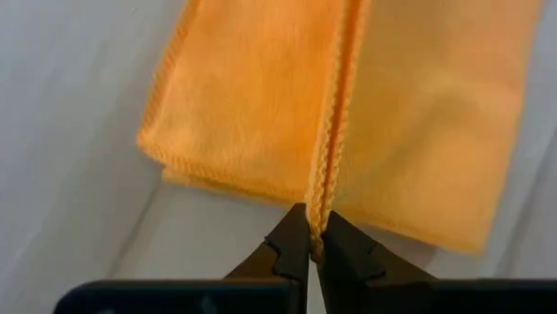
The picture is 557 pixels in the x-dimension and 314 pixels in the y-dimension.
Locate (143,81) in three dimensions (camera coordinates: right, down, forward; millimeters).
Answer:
(-57, -32, 128)

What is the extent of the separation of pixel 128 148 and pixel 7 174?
0.146 feet

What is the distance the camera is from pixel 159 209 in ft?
0.43

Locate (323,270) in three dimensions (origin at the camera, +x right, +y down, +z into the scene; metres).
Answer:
(0.013, 0.032, 0.085)

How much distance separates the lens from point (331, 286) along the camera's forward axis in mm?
77

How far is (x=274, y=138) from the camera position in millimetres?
128

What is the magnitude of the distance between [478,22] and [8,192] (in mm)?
226

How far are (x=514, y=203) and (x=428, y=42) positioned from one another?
10.9cm

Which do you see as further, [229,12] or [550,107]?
[550,107]

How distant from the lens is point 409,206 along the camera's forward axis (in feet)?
0.46

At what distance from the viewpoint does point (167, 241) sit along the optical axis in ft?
0.43

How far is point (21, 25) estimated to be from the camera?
0.389ft

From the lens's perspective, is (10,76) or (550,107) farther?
(550,107)

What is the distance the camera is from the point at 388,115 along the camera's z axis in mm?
139

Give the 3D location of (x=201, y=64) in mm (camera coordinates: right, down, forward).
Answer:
(-32, -39, 128)

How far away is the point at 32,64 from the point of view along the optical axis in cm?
11.9

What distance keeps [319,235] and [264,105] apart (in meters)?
0.06

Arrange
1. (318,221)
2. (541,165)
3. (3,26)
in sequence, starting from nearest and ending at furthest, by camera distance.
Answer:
1. (318,221)
2. (3,26)
3. (541,165)

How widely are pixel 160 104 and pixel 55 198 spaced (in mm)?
56

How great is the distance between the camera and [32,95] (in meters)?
0.12

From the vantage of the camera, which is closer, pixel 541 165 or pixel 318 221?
pixel 318 221

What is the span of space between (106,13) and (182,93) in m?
0.04

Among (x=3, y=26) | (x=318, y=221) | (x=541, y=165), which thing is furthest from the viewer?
(x=541, y=165)
